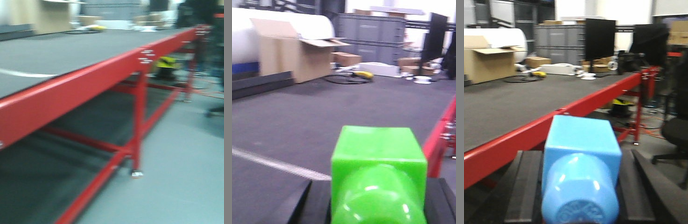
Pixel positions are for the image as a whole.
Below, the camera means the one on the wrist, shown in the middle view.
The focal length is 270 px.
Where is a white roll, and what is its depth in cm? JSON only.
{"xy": [234, 38], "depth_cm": 167.6}
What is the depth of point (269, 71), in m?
1.646
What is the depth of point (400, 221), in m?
0.081
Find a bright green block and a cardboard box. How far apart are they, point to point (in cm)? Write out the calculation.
Bright green block: at (379, 181), depth: about 8.8 cm
Cardboard box: at (295, 55), depth: about 158.8 cm
Difference across the image: about 59.4 cm
Depth difference = 158.8 - 8.8 = 150.0 cm
Distance = sqrt(difference across the image^2 + depth difference^2) = sqrt(59.4^2 + 150.0^2) = 161.3 cm
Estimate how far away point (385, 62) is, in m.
2.511
